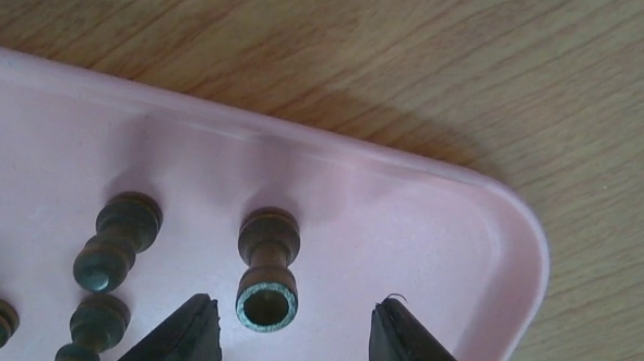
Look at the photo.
Q: Give the along-axis distance from the fingertip plane to the dark pawn at (99, 321).
A: 1.6cm
Q: For the gripper to line up with the dark pawn at (99, 321), what vertical move in the tool frame is needed?
A: down: 1.7cm
Q: How far does the dark pawn at (99, 321) sit to either side of the jaws?
A: left: 5.6cm
